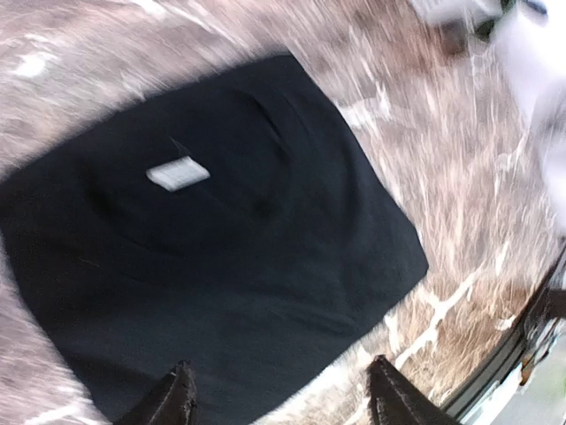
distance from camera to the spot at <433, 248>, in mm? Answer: 276 millimeters
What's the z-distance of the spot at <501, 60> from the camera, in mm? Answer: 415 millimeters
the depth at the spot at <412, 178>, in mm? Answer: 278 millimeters
